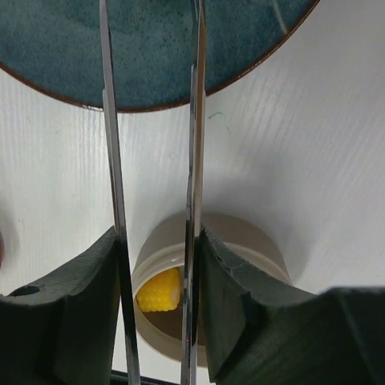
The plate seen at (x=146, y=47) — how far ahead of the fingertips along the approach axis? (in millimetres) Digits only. 83
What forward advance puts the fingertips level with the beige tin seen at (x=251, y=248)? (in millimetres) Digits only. 17
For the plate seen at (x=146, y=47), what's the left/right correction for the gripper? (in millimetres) 7 to the left
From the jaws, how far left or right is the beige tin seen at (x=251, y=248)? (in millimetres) 58 to the right
